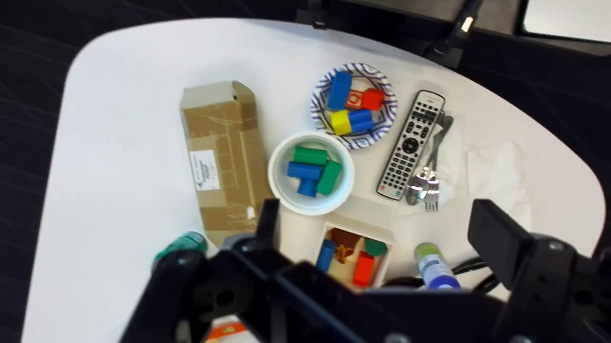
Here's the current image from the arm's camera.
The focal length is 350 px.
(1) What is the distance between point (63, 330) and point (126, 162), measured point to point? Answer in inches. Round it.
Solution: ~18 in
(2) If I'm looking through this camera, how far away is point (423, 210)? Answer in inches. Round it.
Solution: ~27 in
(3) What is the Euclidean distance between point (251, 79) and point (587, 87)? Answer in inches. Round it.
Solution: ~53 in
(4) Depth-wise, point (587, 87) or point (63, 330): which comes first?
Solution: Point (63, 330)
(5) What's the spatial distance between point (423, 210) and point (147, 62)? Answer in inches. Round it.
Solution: ~24 in
